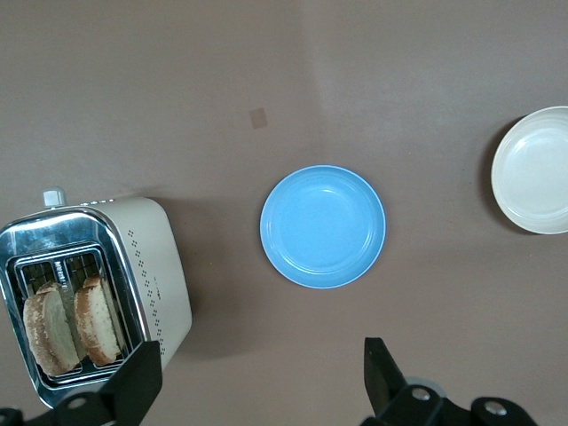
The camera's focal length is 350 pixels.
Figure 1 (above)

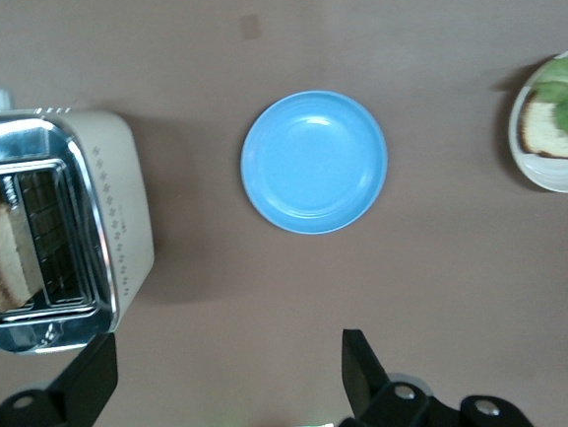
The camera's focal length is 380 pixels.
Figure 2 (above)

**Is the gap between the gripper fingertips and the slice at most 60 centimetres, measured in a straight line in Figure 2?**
Yes

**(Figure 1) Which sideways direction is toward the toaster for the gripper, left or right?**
left

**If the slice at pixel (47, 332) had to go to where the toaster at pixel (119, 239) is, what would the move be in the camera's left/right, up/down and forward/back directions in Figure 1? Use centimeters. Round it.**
right 6; up 10; forward 3

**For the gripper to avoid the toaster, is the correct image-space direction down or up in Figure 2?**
down

